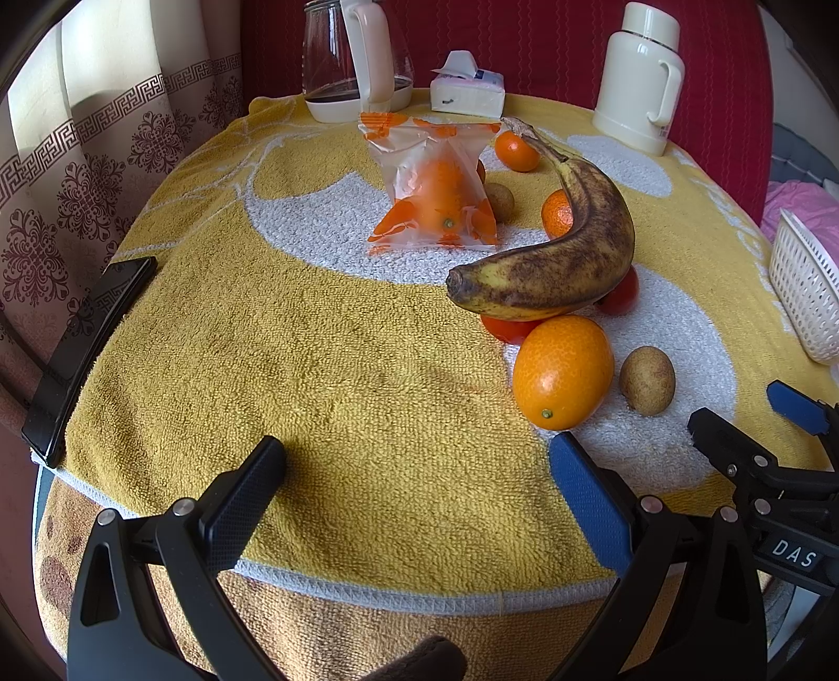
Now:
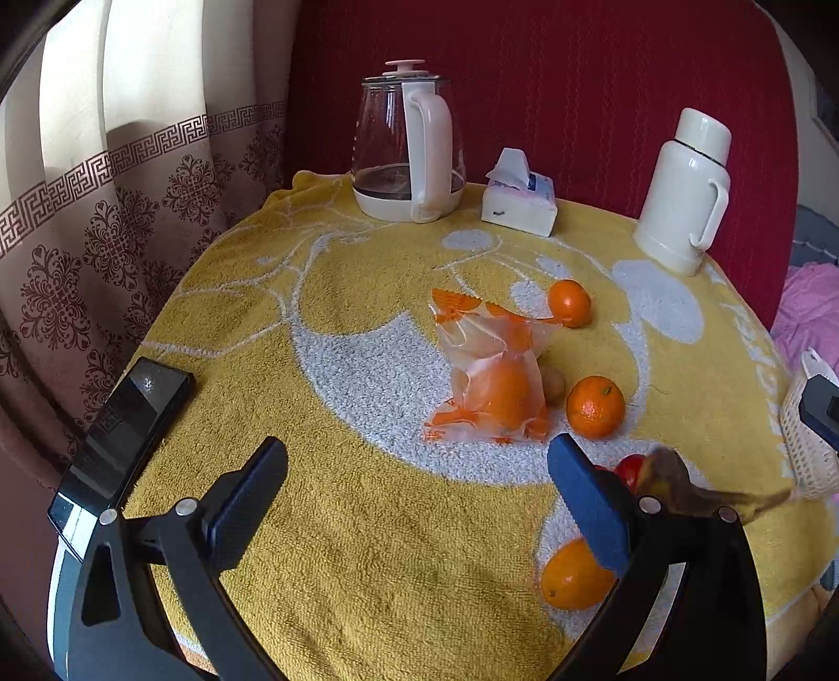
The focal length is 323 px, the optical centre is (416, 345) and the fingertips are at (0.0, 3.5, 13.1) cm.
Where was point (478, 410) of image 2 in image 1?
[413, 197]
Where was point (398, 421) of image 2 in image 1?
[343, 244]
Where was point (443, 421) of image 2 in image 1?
[385, 229]
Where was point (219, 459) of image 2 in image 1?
[173, 313]
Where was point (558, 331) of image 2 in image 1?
[507, 173]
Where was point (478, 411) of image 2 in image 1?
[413, 198]
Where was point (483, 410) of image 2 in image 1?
[417, 197]
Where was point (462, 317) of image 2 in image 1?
[390, 130]
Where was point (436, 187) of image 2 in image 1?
[380, 79]
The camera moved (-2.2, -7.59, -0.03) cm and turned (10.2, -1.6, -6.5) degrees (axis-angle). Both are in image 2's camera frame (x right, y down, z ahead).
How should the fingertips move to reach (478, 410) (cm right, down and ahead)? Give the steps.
In image 1: (413, 197)
Lens distortion: too large to triangulate
Depth ≈ 15.3 cm
Right of the camera = (x − centre x) × depth / focal length = (478 − 416) × 15.3 / 323 = 2.9 cm
Down from the camera = (y − centre y) × depth / focal length = (410 − 345) × 15.3 / 323 = 3.1 cm
Offset = (right, down, depth) − fingertips = (2.9, 3.1, 15.3) − (0.0, 3.5, 13.1) = (2.9, -0.4, 2.2) cm
Is that point where the fingertips would close? no
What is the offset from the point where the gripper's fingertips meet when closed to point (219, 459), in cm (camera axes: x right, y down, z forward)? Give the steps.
In image 1: (173, 313)
Lens distortion: too large to triangulate
Depth ≈ 15.8 cm
Right of the camera ≈ -11.7 cm
Down from the camera ≈ 6.8 cm
Offset = (right, down, depth) − fingertips = (-11.7, 6.8, 15.8) − (0.0, 3.5, 13.1) = (-11.7, 3.3, 2.7) cm
Is that point where the fingertips would close? no
